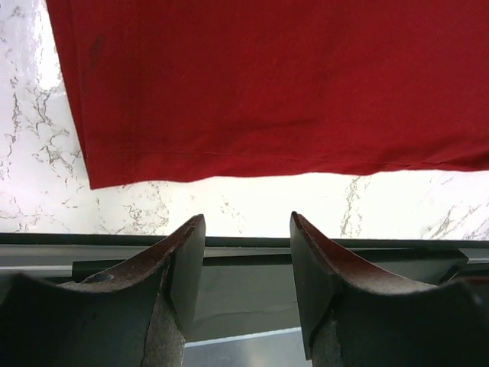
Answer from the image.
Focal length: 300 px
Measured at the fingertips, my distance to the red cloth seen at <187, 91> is 7.3 cm.
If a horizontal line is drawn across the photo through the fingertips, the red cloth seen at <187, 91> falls above it.
